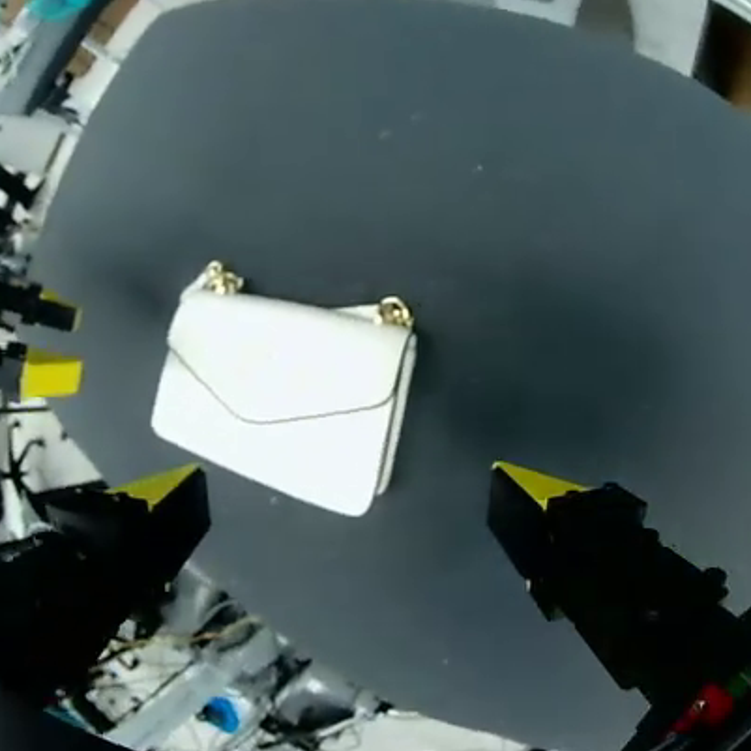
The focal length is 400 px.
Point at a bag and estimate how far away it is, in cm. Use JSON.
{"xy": [283, 392], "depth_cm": 27.1}
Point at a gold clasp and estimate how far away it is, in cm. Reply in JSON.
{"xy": [221, 279], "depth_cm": 33.3}
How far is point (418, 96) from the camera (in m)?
0.321
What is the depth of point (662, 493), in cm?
21.9
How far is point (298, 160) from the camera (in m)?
0.358
